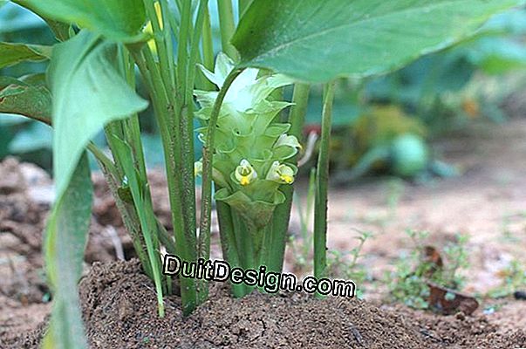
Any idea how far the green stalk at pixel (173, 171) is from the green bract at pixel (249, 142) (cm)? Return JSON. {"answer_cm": 7.4}
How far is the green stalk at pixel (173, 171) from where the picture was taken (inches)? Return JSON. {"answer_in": 39.7}
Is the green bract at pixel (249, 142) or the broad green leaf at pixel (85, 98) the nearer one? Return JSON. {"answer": "broad green leaf"}
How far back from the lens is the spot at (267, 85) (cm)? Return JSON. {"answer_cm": 103.6}
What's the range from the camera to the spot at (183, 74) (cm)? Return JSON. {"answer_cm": 99.5}
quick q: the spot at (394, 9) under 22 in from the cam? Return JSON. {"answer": false}
